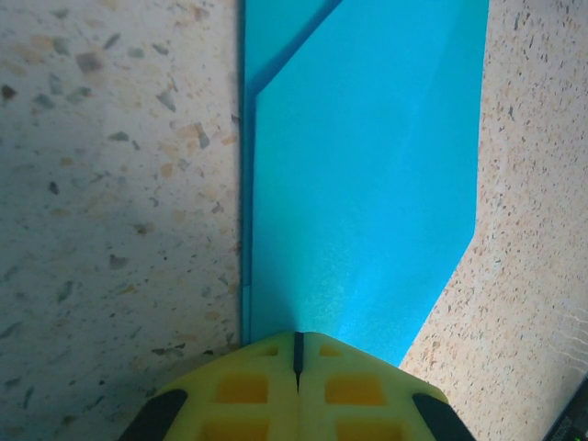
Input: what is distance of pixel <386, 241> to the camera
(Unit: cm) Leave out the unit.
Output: 11.1
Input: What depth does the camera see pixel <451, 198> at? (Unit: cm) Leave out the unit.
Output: 13.0
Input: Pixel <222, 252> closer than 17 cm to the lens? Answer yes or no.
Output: yes
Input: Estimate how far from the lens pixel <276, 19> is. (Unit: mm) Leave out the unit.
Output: 71
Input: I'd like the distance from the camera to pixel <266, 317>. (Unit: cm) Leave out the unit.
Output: 8.6
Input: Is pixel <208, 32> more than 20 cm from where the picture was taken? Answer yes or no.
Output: no
